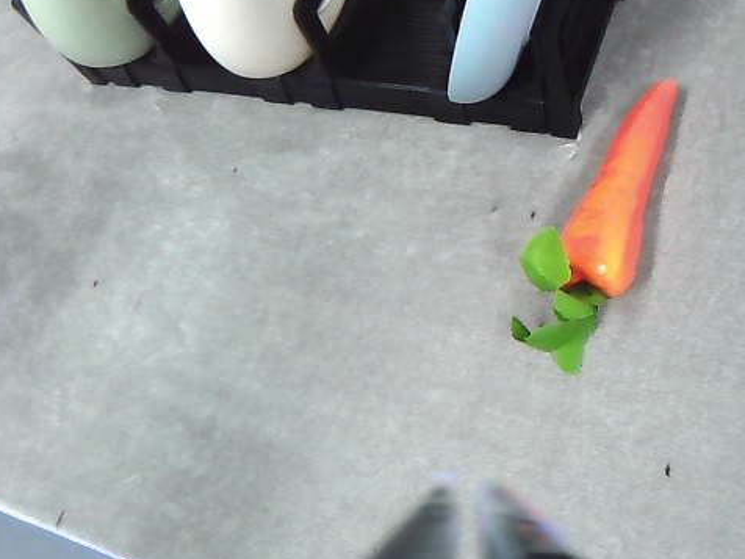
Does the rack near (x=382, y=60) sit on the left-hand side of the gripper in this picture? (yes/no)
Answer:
Yes.
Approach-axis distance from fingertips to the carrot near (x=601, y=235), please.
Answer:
Approx. 23.4 centimeters.
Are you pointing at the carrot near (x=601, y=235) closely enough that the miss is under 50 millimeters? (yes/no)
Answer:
No.
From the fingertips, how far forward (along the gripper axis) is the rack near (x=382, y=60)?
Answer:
Something like 39.0 centimeters.
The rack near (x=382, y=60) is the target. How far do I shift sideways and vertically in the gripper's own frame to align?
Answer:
Move 5.6 centimeters to the left and 8.9 centimeters up.
